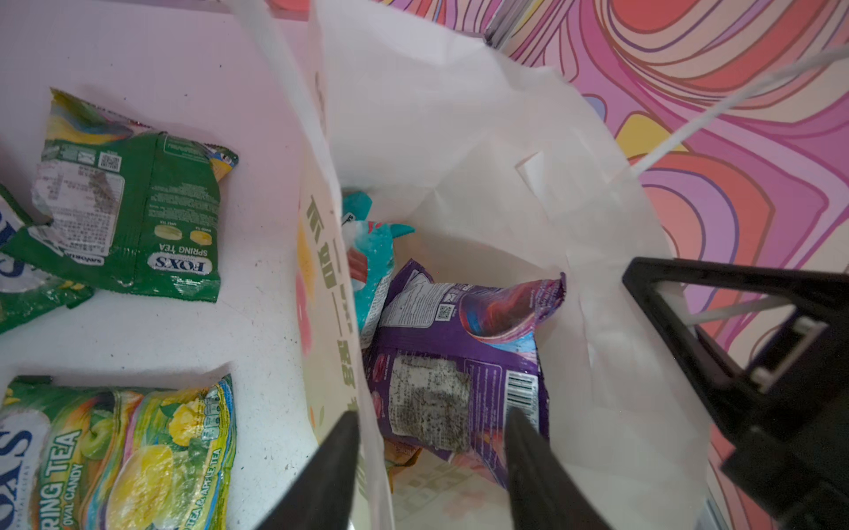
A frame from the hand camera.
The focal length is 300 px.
(1) To align with the stationary gripper, must the green packet seen at (125, 186) move right? True or false?
Solution: true
(2) right or left: gripper position relative to the purple packet seen at (452, 363) in the photo?
Solution: left
(3) The purple packet seen at (452, 363) doesn't move. Which direction in the frame, up or down, does the green packet seen at (125, 186) have to travel to reach it?
Solution: down
